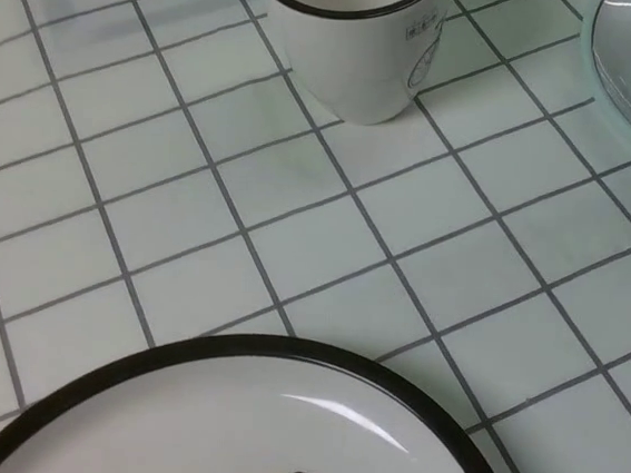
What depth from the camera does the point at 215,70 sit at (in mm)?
471

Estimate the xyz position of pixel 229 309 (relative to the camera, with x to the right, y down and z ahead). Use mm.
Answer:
(-32, 28, 389)

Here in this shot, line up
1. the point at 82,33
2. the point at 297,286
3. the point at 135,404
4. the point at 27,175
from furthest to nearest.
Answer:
the point at 82,33
the point at 27,175
the point at 297,286
the point at 135,404

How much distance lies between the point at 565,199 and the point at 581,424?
10.1 cm

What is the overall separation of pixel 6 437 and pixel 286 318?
0.102m

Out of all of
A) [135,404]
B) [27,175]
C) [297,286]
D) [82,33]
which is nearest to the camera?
[135,404]

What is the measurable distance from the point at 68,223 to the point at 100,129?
0.171 feet

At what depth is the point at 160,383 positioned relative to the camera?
35.2 centimetres

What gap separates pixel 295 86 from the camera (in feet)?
1.509

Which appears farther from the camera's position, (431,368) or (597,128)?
(597,128)

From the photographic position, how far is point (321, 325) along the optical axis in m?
0.380

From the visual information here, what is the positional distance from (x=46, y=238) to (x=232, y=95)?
10.2 centimetres

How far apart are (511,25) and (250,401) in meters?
0.229

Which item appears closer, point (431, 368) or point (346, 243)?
point (431, 368)

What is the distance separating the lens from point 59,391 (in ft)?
1.151

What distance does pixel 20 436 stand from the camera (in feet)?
1.123

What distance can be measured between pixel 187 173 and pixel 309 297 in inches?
3.36

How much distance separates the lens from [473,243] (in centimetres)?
39.5

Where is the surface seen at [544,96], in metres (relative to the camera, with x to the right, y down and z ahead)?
(0.102, -0.063, 0.440)

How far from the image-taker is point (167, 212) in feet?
1.384

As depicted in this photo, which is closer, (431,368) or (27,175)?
(431,368)

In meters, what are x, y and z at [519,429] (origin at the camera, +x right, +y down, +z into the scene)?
(0.070, 0.067, 0.344)

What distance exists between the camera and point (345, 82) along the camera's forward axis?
40.8 cm
